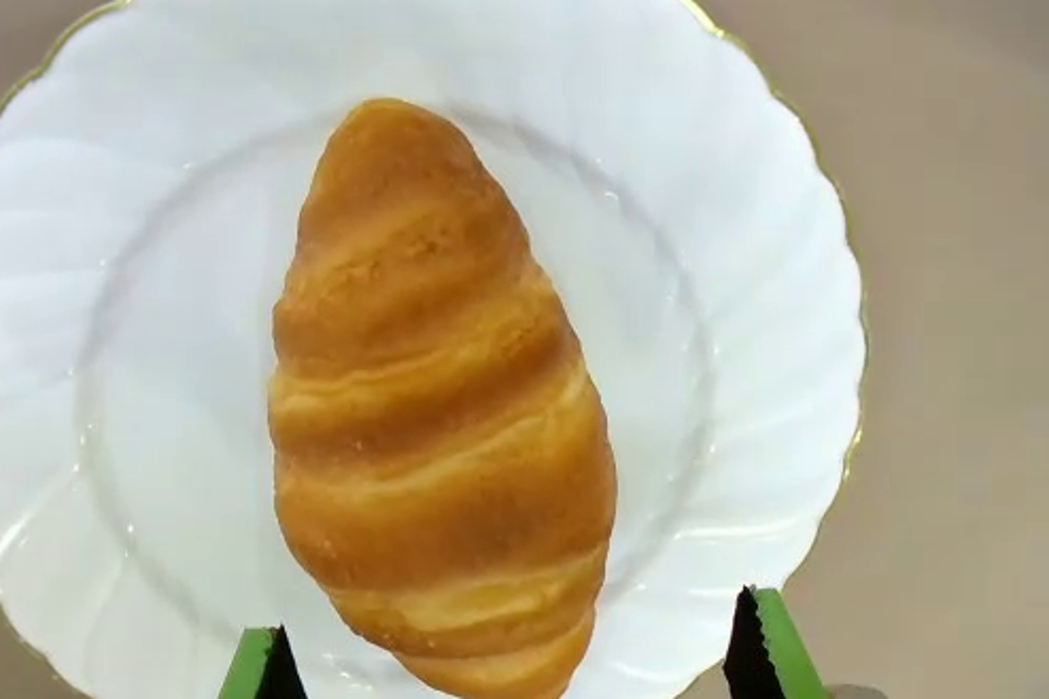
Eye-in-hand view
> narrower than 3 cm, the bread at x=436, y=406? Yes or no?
No.
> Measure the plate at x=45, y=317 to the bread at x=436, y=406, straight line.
Best guess: 8.6 cm.
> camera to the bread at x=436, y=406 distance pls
Depth: 13.3 cm.
